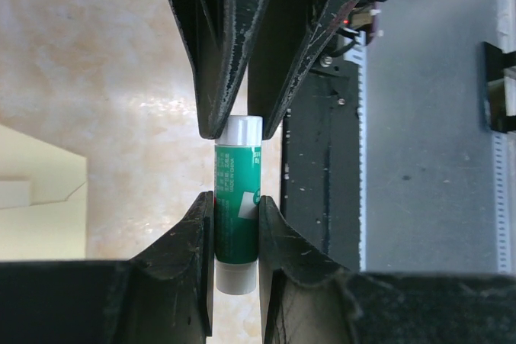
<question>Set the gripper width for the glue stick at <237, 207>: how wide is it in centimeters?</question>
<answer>1.8 cm</answer>
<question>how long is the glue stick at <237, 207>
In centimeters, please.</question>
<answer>7.3 cm</answer>
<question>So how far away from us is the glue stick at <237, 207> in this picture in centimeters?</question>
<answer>13.0 cm</answer>
